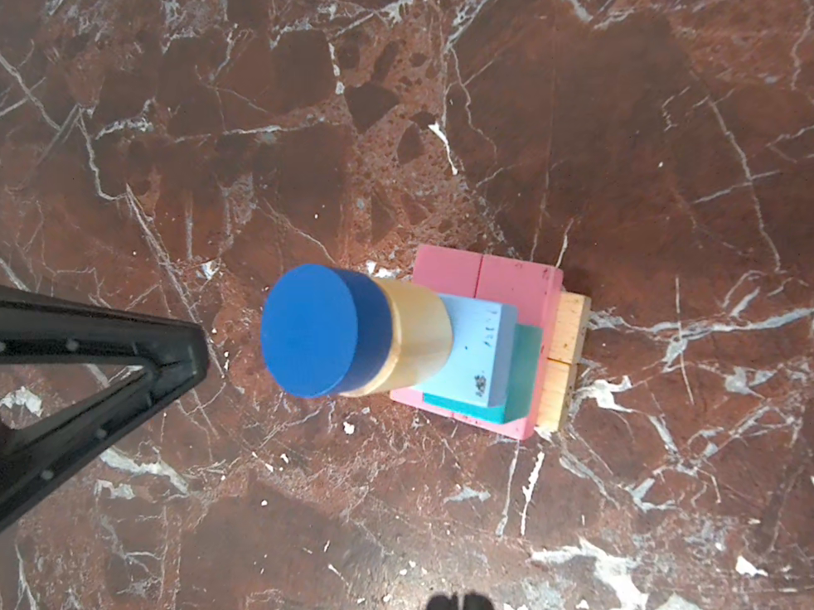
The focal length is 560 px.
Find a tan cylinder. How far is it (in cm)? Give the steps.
Location: (419, 319)
Opposite edges: (392, 388), (420, 286)
Size in the image = √((420 - 392)² + (388 - 286)²) = 106 px
Actual size ≈ 2.7 cm
Depth = focal length × actual size / size in the image = 560 × 2.7 / 106 = 14.3 cm
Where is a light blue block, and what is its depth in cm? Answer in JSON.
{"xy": [475, 374], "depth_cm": 16.2}
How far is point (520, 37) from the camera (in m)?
0.245
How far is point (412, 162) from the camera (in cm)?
26.4
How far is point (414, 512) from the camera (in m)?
0.251
